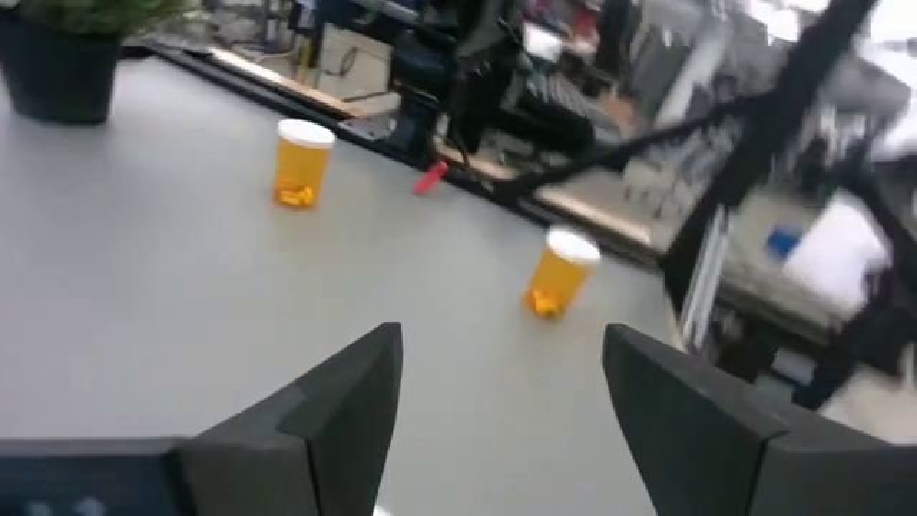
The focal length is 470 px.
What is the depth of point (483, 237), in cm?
47.9
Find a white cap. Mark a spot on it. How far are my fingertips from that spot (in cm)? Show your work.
Where the fingertips would meet: at (505, 343), depth ~ 11.0 cm
White cap: at (304, 134), depth ~ 37.9 cm
Forward = object depth - fingertip depth = 37.9 - 11.0 = 26.9 cm
Right of the fingertips ~ -14.0 cm
Down from the fingertips ~ -12.4 cm
Straight-line distance = sqrt(forward**2 + right**2 + down**2) = sqrt(26.9**2 + (-14.0)**2 + (-12.4)**2) = 32.8 cm
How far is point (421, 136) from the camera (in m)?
0.553
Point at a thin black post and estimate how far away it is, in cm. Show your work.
Location: (775, 119)
Edges: (743, 133), (776, 155)
Size in pixels = sqrt((776 - 743)**2 + (155 - 133)**2) = 40 px
Real size ~ 3.9 cm
Distance from the camera = focal length * real size / size in pixels = 470 * 3.9 / 40 = 45.8 cm
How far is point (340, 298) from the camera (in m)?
0.320
